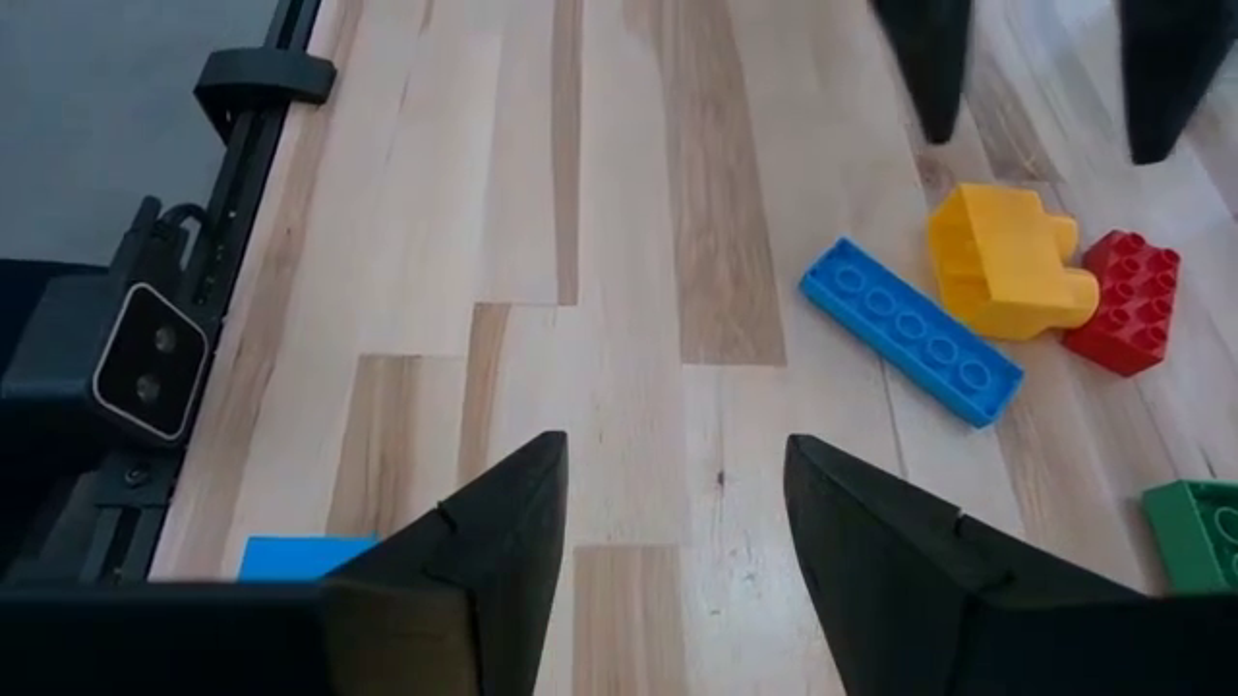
Sliding the camera sideways to get the blue block near x=952, y=364 out of the shot quickest, which way should it move, right or left?
Options: right | left

left

In a left-right mirrored copy of this photo, which side shows the blue block near x=952, y=364, right or left?
Options: left | right

left

